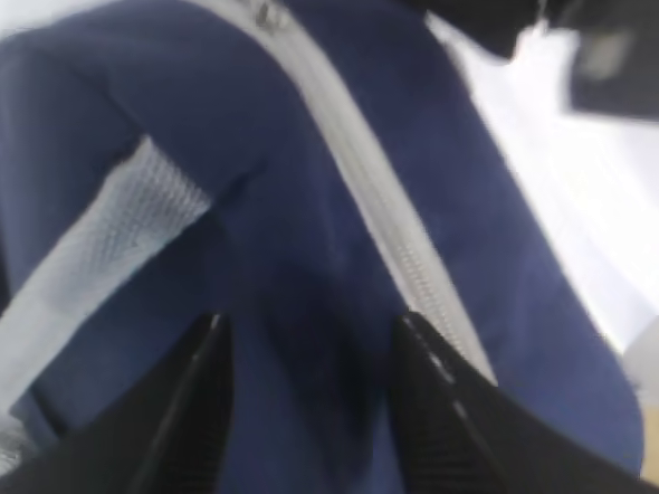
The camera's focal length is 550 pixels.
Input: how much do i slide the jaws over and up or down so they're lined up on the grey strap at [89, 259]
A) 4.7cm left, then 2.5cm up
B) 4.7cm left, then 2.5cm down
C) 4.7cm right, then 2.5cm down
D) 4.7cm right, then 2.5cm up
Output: A) 4.7cm left, then 2.5cm up
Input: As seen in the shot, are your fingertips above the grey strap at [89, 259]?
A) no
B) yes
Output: A) no
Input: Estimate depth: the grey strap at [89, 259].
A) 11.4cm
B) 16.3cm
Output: A) 11.4cm
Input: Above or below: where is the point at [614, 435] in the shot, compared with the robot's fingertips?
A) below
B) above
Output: A) below
